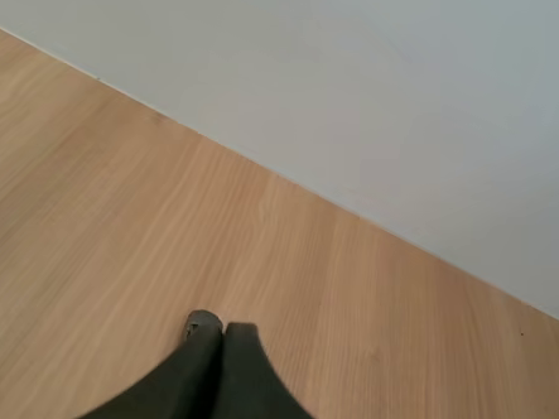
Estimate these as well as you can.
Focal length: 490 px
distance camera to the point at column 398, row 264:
52 centimetres
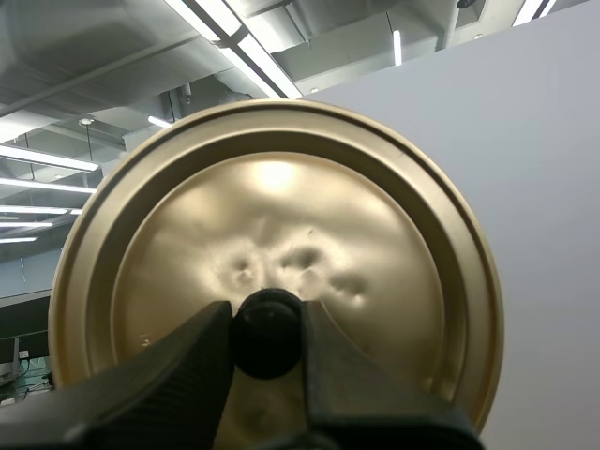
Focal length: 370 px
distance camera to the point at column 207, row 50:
336 centimetres
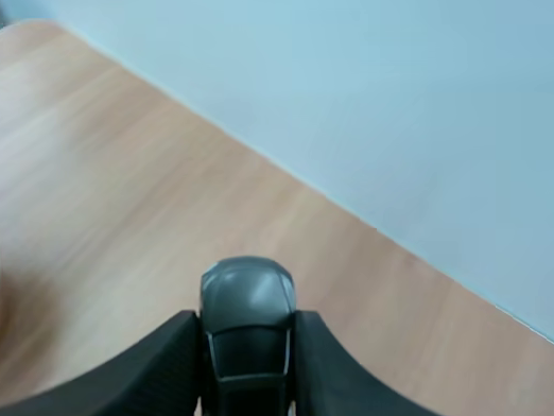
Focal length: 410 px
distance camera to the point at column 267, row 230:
41 centimetres
